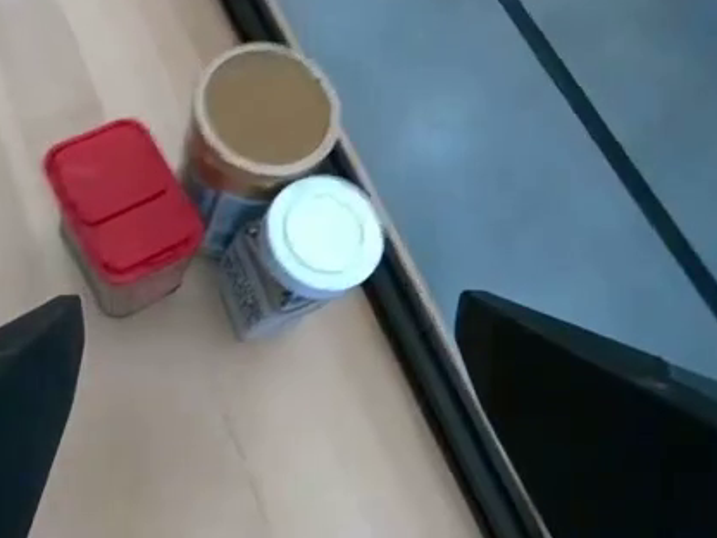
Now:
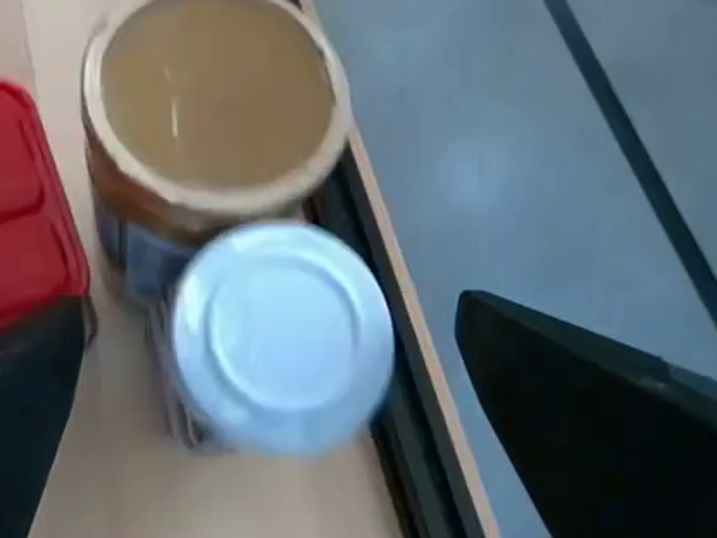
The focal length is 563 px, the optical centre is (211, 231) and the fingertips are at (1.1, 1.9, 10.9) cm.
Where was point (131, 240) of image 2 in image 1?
[222, 202]
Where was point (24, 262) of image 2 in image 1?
[164, 225]
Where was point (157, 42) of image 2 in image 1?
[232, 91]
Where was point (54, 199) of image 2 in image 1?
[174, 187]
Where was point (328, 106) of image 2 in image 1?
[327, 112]
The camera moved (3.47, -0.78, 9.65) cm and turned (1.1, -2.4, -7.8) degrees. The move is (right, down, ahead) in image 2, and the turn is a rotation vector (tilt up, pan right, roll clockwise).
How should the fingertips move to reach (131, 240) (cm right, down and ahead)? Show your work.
In image 1: (222, 202)
Lens distortion: small
With the camera's turn undone = (222, 202) rotated by (-1.1, 2.4, 7.8) degrees = (249, 216)
Shift in x = 249 - 131 = 118 px
Pixels from centre = 249 - 211 = 38 px
Depth = (focal length × move right - pixels from centre × move ahead) / shift = (563 × 3.47 - 38 × 9.65) / 118 = (1953.61 - 366.7) / 118 = 1586.91 / 118 = 13.4 cm
Right of the camera = (x - centre x) × depth / focal length = (131 - 211) × 13.4 / 563 = -1.9 cm
Down from the camera = (y - centre y) × depth / focal length = (240 - 231) × 13.4 / 563 = 0.2 cm
Offset = (right, down, depth) - fingertips = (-1.9, 0.2, 13.4) - (1.1, 1.9, 10.9) = (-3.0, -1.7, 2.5) cm
Between the fingers? no
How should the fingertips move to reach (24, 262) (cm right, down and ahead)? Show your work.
In image 1: (164, 225)
Lens distortion: small
With the camera's turn undone = (164, 225) rotated by (-1.1, 2.4, 7.8) degrees = (188, 231)
Shift in x = 188 - 24 = 164 px
Pixels from centre = 188 - 211 = -23 px
Depth = (focal length × move right - pixels from centre × move ahead) / shift = (563 × 3.47 - (-23) × 9.65) / 164 = (1953.61 - (-221.95)) / 164 = 2175.56 / 164 = 13.3 cm
Right of the camera = (x - centre x) × depth / focal length = (24 - 211) × 13.3 / 563 = -4.4 cm
Down from the camera = (y - centre y) × depth / focal length = (262 - 231) × 13.3 / 563 = 0.7 cm
Offset = (right, down, depth) - fingertips = (-4.4, 0.7, 13.3) - (1.1, 1.9, 10.9) = (-5.5, -1.2, 2.4) cm
Between the fingers? no
